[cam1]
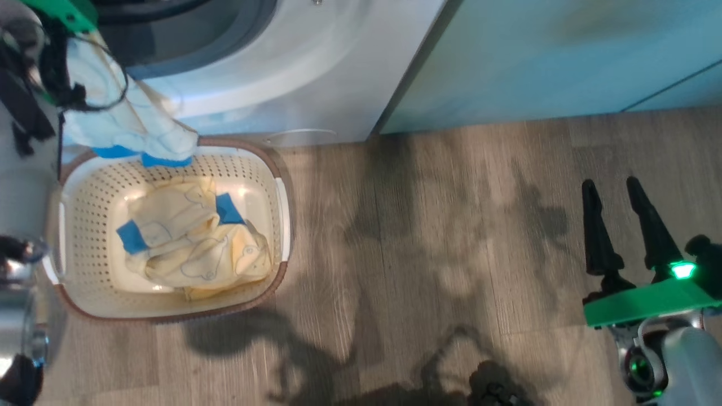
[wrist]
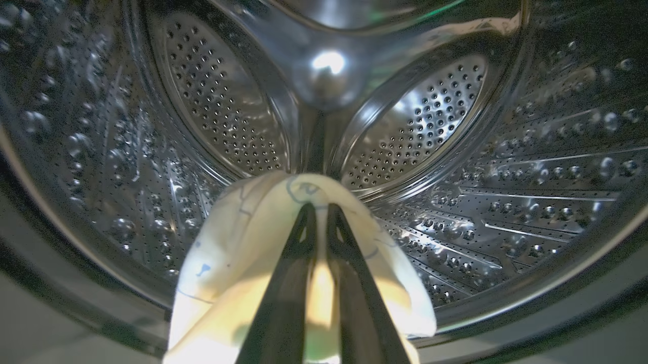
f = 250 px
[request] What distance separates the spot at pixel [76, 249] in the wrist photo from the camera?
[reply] 14.3 cm
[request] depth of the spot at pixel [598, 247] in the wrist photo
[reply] 12.6 cm
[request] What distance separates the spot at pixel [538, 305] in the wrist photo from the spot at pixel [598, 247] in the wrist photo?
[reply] 4.7 cm
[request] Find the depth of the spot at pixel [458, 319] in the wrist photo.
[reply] 17.5 cm
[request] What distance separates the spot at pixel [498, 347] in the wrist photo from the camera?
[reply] 14.9 cm
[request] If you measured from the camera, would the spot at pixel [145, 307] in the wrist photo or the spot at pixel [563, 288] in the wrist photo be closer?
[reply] the spot at pixel [563, 288] in the wrist photo
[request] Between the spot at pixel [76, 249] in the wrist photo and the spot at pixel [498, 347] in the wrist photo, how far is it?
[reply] 26.9 cm
